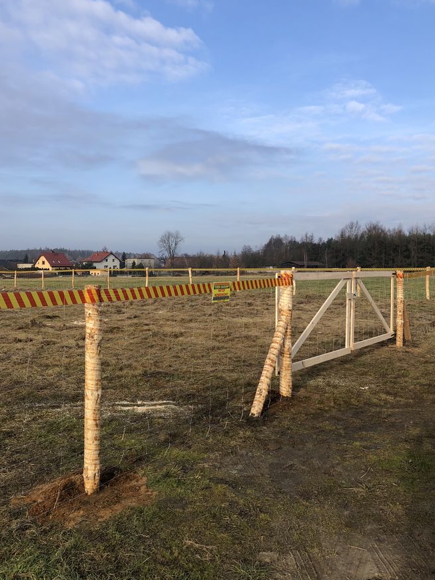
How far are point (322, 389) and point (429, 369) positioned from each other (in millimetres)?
2348

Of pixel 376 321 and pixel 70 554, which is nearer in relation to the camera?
pixel 70 554

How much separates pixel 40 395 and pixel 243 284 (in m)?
3.25

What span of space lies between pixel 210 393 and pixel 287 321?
5.20ft

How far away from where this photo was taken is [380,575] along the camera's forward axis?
2495 mm

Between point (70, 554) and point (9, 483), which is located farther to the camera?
point (9, 483)

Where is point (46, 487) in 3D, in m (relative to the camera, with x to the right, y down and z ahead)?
(-1.41, 1.64, 3.48)

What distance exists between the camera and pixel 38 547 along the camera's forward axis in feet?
9.09

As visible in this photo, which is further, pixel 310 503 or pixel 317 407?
pixel 317 407

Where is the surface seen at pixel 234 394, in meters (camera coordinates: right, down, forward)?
(0.24, 1.51, 5.99)

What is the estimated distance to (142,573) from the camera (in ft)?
8.24

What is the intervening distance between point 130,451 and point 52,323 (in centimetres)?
912

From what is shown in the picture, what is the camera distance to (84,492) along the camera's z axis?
3.43 m

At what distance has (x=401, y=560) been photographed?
2629mm

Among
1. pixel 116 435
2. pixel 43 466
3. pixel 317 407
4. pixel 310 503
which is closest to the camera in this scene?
pixel 310 503

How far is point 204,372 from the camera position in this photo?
715 cm

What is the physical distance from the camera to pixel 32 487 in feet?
11.5

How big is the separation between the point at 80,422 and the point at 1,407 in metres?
1.27

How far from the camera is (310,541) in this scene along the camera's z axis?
280 centimetres

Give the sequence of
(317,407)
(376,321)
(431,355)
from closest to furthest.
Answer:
(317,407), (431,355), (376,321)

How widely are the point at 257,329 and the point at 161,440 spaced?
703cm

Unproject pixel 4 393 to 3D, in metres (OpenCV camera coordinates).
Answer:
(-3.04, 1.48, 5.98)

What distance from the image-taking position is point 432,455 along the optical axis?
4018 millimetres
